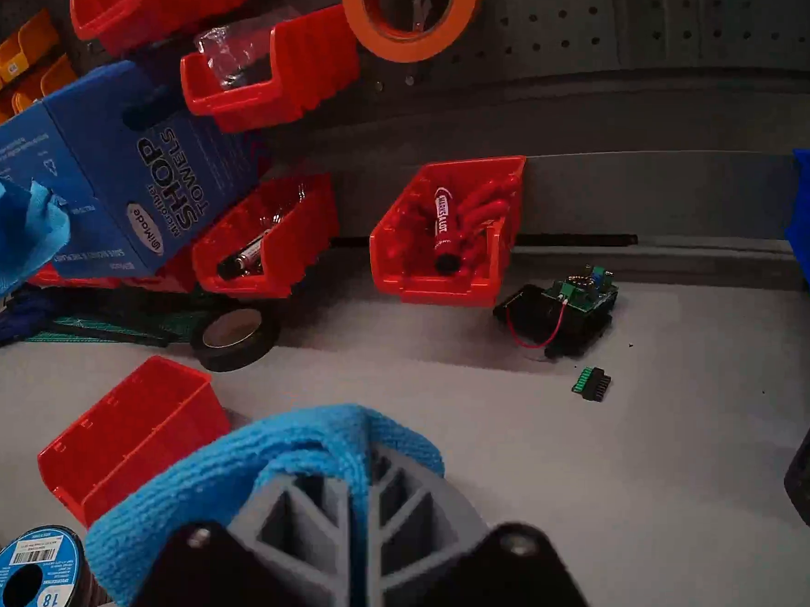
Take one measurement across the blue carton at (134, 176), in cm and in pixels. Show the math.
Actual size ≈ 17.8 cm
Edge pixels: (67, 85), (185, 244)
Apparent size = √((185 − 67)² + (244 − 85)²) = 198 px
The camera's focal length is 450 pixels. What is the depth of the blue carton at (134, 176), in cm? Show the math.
Depth = focal length × actual size ÷ apparent size = 450 × 17.8 ÷ 198 = 40.5 cm
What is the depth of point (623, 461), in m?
0.312
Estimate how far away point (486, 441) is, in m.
0.360
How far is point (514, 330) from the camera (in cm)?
44.7
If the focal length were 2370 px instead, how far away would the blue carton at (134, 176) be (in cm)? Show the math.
Depth = focal length × actual size ÷ apparent size = 2370 × 17.8 ÷ 198 = 213.1 cm
